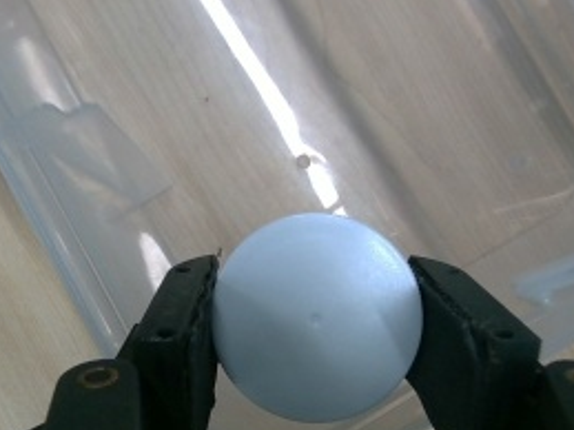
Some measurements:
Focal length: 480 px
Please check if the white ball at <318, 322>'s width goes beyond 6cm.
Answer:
No
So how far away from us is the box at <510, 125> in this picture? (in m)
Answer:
0.201m
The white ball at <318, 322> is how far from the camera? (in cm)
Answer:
8.6cm
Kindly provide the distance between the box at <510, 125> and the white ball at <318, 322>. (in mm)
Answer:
164mm
